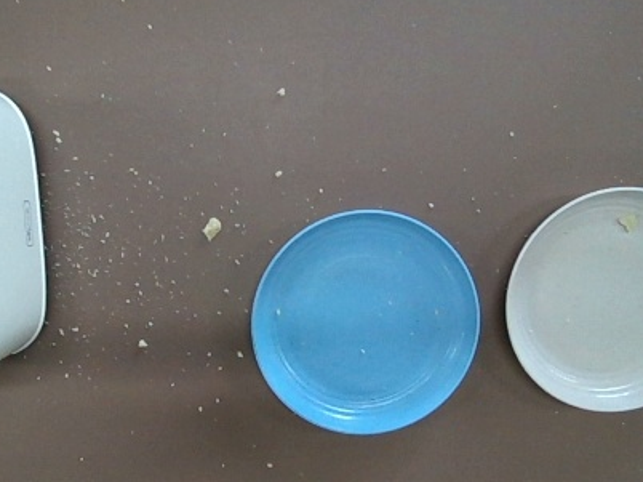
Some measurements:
Input: Check whether the width of the blue plate at 368,305 is under 82 millimeters. True or false?
Output: False
